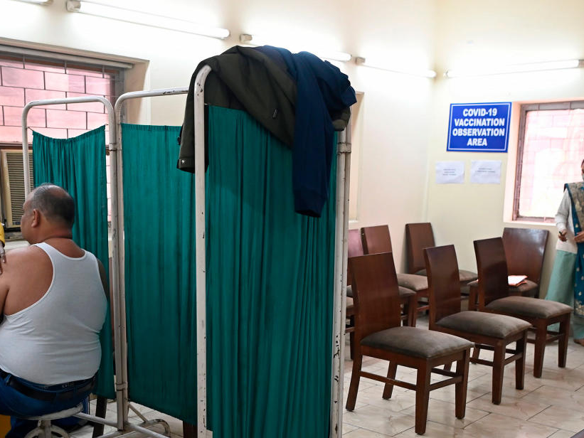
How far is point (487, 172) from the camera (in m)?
6.39
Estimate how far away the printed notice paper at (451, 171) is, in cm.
665.2
